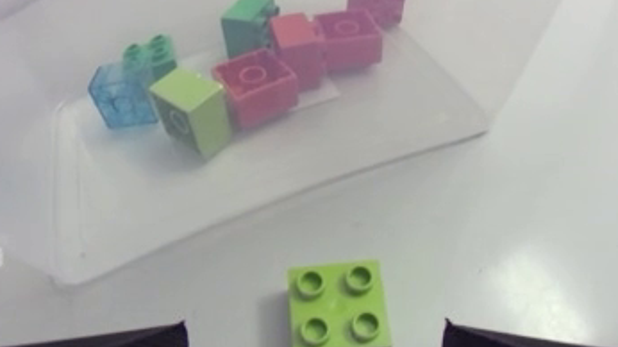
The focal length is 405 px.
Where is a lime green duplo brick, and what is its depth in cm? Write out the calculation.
Position in the image: (338, 312)
Edges: (288, 316), (386, 307)
Apparent size = sqrt((386 - 288)**2 + (316 - 307)**2) = 98 px
Actual size ~ 3.2 cm
Distance = focal length * actual size / apparent size = 405 * 3.2 / 98 = 13.2 cm
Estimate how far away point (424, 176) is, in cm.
17.8
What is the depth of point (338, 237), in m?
0.165
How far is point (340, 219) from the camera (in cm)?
16.9
